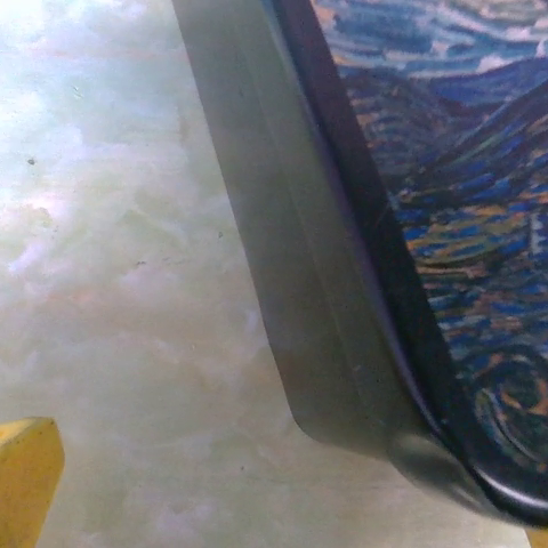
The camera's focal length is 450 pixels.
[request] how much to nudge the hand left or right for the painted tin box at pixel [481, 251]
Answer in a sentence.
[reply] The lateral offset of the painted tin box at pixel [481, 251] from the gripper fingertips is 2.2 cm to the right.
